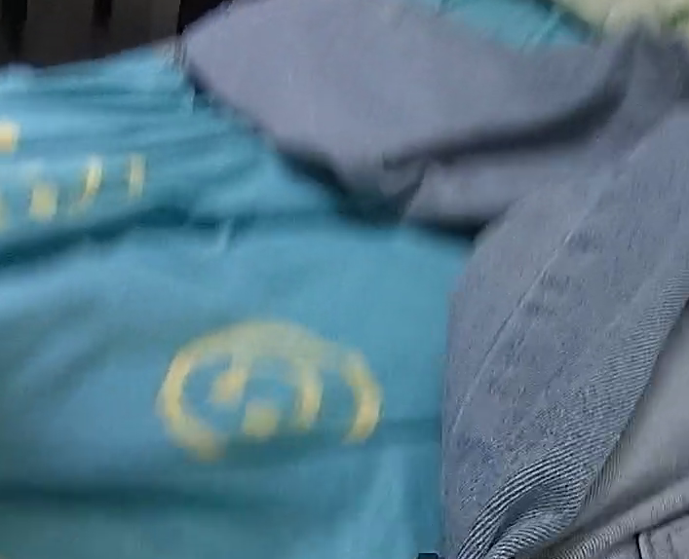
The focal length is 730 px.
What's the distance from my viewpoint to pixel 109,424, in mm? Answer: 233
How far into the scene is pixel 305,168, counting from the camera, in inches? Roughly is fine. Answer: 14
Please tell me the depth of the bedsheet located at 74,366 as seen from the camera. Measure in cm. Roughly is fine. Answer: 25
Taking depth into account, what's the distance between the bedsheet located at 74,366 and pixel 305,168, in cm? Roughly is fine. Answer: 16
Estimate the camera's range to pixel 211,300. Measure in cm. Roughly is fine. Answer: 28
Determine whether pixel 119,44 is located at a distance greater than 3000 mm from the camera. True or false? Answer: false
